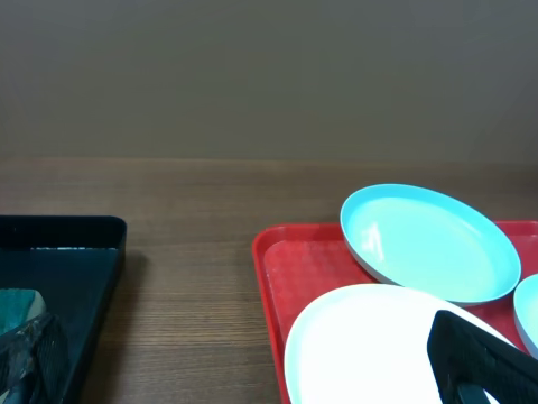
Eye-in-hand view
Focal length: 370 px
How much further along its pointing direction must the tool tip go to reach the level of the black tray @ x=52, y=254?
Along the gripper's pointing direction, the black tray @ x=52, y=254 lies ahead of the fingertips by 241 millimeters.
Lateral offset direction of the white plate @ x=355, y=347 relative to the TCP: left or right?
To reach the white plate @ x=355, y=347, the hand has to go right.
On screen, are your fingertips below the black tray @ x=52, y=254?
Yes.
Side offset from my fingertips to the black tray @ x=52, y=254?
Lining my fingers up with the black tray @ x=52, y=254 takes a sideways move of 202 millimeters to the left.
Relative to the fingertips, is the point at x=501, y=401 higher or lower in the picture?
The point at x=501, y=401 is lower in the picture.
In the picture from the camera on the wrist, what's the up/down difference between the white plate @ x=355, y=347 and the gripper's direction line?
Viewed through the wrist-mounted camera, the white plate @ x=355, y=347 is displaced vertically from the gripper's boresight by 162 millimeters down.
